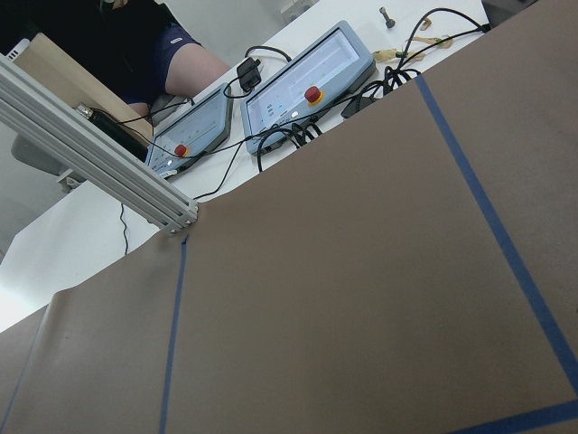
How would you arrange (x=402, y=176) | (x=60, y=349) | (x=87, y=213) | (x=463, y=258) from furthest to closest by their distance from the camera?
(x=87, y=213), (x=60, y=349), (x=402, y=176), (x=463, y=258)

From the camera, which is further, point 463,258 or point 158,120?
point 158,120

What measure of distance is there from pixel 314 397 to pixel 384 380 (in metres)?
0.068

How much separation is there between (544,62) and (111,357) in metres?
0.645

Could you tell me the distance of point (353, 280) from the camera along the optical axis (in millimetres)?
412

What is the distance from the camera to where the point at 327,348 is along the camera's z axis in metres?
0.388

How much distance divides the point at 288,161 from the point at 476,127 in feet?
0.839

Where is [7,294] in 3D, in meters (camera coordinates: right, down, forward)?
(-0.905, 0.252, 1.333)

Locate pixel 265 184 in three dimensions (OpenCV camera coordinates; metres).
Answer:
(-0.036, -0.044, 0.597)

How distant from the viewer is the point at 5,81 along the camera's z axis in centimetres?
46.4

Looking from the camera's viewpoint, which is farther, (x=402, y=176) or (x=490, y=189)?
(x=402, y=176)

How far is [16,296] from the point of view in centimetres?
127.7

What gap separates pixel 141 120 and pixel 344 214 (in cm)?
102.6

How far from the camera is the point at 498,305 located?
0.317 meters

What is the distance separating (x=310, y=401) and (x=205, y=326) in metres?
0.186

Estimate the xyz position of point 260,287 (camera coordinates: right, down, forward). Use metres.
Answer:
(-0.034, 0.084, 0.487)

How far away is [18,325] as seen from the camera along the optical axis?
2.843ft

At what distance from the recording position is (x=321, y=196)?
50.9 cm

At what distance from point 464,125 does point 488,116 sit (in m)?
0.023

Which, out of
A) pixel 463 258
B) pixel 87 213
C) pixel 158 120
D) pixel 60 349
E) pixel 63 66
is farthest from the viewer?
pixel 158 120

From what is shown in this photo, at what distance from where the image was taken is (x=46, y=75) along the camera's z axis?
3.656 ft

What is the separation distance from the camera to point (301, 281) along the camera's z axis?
1.488ft

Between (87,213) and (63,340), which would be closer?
(63,340)
